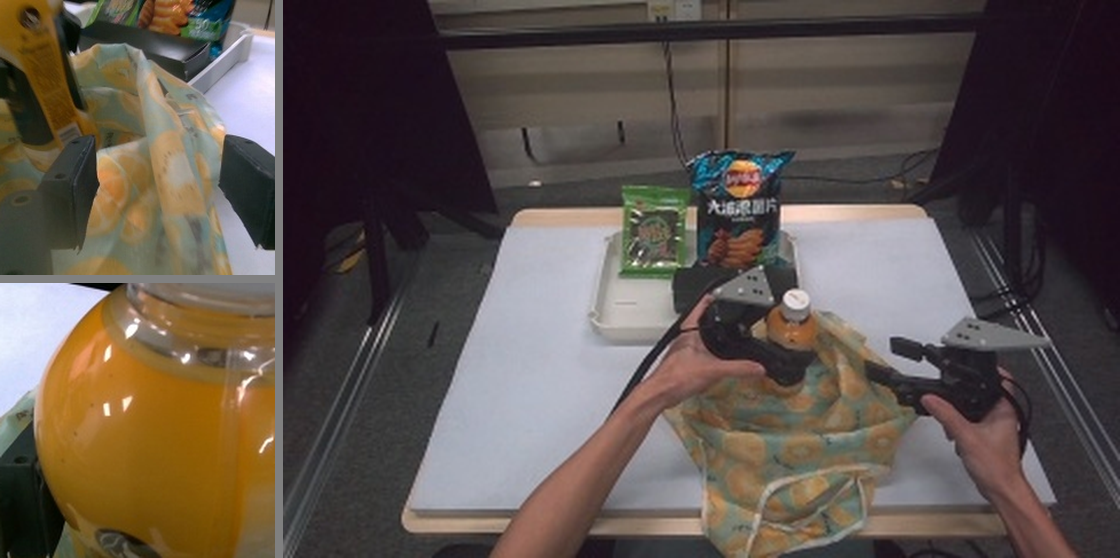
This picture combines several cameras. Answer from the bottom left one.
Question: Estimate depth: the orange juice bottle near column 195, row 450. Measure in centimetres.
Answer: 5.6 centimetres

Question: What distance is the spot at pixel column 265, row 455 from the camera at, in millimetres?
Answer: 56 millimetres

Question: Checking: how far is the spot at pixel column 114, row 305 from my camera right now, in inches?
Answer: 2.5 inches

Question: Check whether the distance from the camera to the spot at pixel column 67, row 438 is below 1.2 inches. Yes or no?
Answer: no

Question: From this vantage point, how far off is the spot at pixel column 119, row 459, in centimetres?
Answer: 5.9 centimetres

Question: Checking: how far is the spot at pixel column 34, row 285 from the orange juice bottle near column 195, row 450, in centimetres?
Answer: 40.2 centimetres

